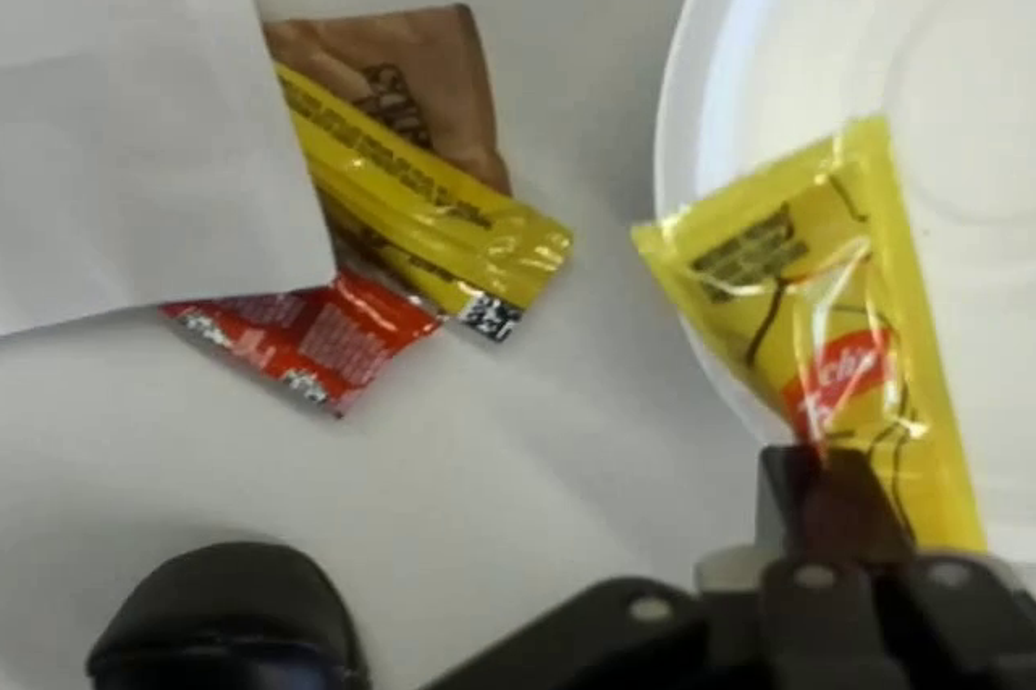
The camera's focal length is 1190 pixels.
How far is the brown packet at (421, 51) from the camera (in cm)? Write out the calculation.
True size ≈ 2.6 cm
Endpoints: (379, 121), (450, 5)
Size in pixels = √((450 - 379)² + (121 - 5)²) = 136 px
Distance from the camera = focal length × true size / size in pixels = 1190 × 2.6 / 136 = 22.8 cm
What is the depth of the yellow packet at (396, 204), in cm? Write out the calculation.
True size ≈ 2.4 cm
Endpoints: (368, 254), (428, 152)
Size in pixels = √((428 - 368)² + (254 - 152)²) = 118 px
Distance from the camera = focal length × true size / size in pixels = 1190 × 2.4 / 118 = 24.2 cm
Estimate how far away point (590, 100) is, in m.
0.241
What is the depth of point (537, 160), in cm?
24.5
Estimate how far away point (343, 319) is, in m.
0.241
